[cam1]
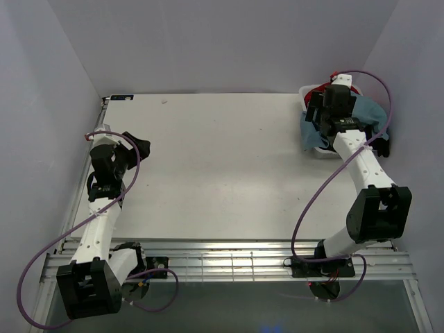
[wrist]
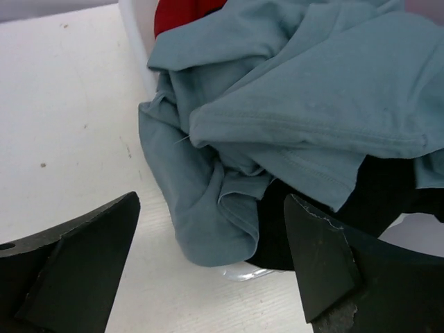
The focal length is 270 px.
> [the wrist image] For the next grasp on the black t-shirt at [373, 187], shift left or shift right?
right
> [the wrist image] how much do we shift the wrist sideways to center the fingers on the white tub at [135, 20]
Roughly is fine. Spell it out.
ninety millimetres left
